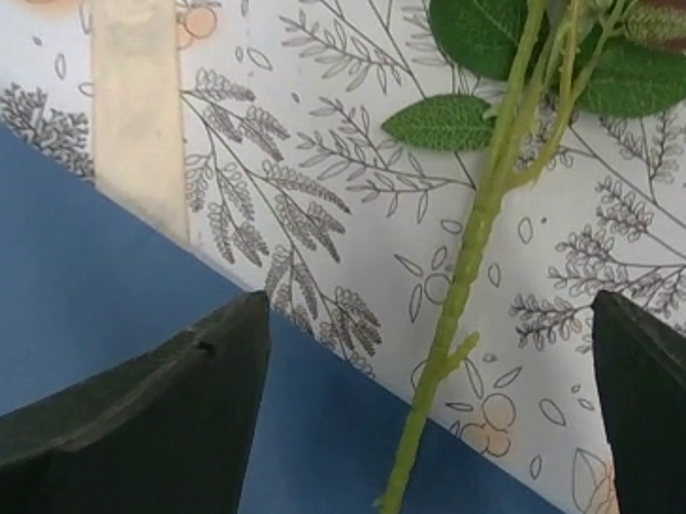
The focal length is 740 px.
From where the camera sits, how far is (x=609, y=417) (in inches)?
5.17

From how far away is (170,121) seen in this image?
219mm

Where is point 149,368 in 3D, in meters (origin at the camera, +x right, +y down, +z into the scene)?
(-0.026, 0.015, 0.106)

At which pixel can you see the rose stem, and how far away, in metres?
[470, 245], 0.193 metres

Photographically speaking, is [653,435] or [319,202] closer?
[653,435]

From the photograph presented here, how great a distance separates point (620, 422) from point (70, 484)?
87mm

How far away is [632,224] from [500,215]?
3.7 centimetres

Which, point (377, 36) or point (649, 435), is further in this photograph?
point (377, 36)

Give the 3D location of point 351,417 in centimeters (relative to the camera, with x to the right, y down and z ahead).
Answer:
(0.3, 4.2, 20.0)

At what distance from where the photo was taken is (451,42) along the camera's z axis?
0.208m

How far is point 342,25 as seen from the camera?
0.217m

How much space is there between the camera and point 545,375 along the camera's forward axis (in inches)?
7.76

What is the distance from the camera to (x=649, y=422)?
105 mm

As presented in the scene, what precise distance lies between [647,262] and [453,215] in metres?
0.056

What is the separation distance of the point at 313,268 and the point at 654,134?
0.342 feet

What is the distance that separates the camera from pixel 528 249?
0.663ft

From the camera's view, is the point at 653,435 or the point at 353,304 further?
the point at 353,304

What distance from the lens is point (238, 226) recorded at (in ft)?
0.699
